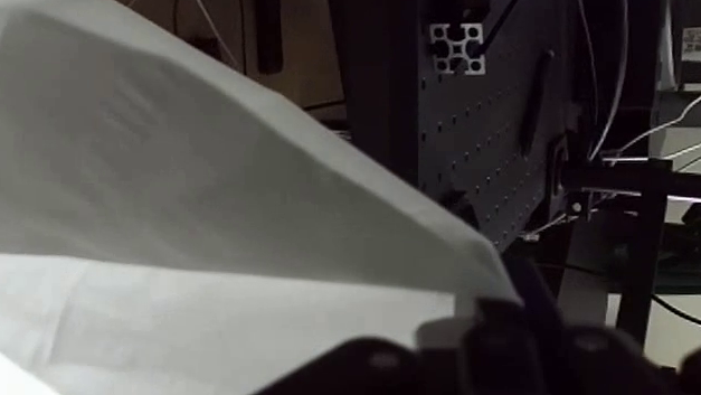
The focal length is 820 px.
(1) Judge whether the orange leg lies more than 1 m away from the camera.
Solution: I don't see an orange leg.
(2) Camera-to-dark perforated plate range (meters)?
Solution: 0.604 m
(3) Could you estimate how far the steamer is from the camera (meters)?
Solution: The camera can't see the steamer from here.
